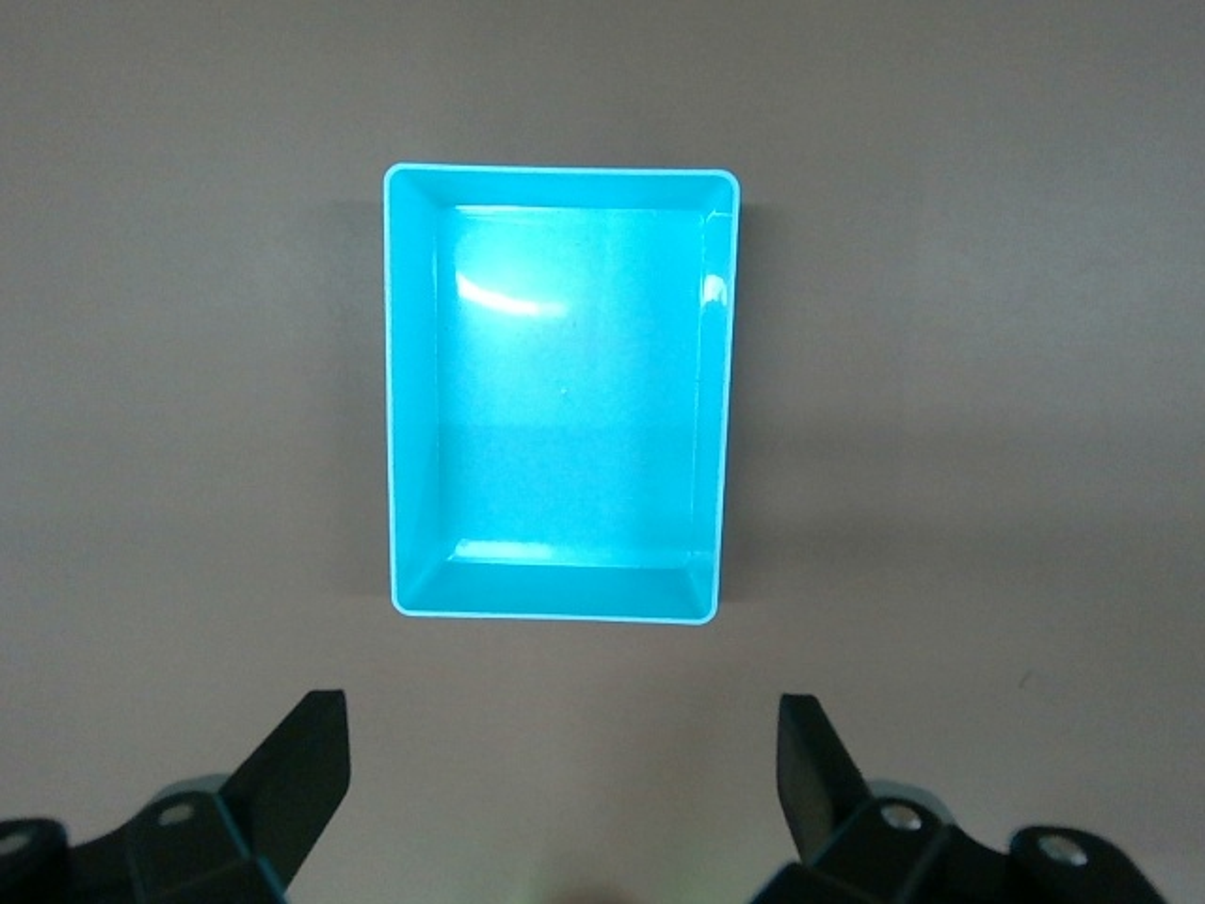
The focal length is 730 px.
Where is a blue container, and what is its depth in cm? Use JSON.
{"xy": [558, 300], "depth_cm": 60.4}
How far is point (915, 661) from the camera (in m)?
0.649
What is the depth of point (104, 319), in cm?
60.8
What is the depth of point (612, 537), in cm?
63.5
